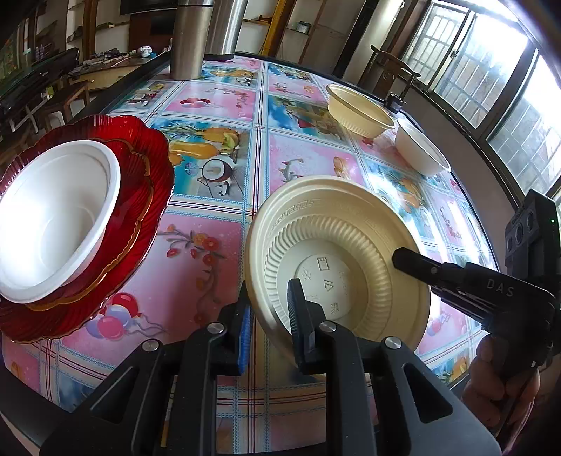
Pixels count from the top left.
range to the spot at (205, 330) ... 7 centimeters
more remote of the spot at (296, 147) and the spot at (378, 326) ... the spot at (296, 147)
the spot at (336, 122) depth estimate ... 33 centimeters
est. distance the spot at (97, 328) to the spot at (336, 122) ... 42 centimeters
